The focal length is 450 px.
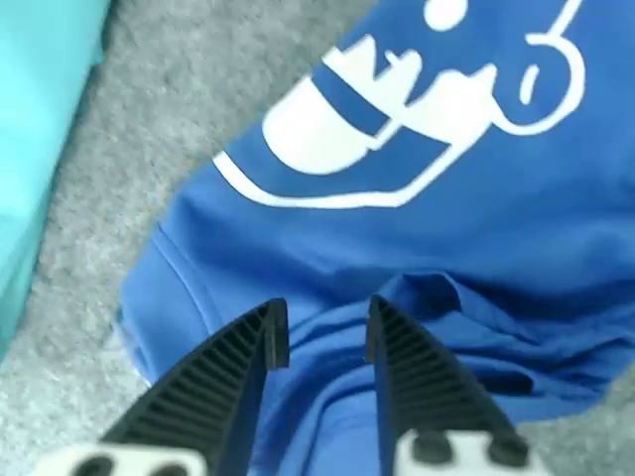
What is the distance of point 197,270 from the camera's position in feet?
0.457

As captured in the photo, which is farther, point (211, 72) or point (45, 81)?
point (211, 72)

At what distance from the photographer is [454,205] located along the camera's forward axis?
14.4cm

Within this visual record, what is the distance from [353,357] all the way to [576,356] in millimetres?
68

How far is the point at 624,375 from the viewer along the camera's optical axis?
161mm

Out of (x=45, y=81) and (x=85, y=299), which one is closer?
(x=45, y=81)

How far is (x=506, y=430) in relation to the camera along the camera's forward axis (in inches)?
3.18

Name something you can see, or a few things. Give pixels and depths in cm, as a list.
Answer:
- teal shirt (39, 100): 13.2 cm

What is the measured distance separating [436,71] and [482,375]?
0.306ft

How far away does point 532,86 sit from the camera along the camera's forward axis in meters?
0.136

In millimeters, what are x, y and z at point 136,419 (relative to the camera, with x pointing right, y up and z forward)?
(-34, -34, 85)

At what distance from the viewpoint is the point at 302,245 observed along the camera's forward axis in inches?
5.87

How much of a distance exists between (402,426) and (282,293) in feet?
0.234

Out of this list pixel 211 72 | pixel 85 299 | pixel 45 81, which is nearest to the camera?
pixel 45 81

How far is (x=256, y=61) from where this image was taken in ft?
0.491

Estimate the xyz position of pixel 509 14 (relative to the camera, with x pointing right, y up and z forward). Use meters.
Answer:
(0.057, 0.066, 0.132)

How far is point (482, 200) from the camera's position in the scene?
0.143 metres

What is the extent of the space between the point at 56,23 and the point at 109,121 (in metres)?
0.038
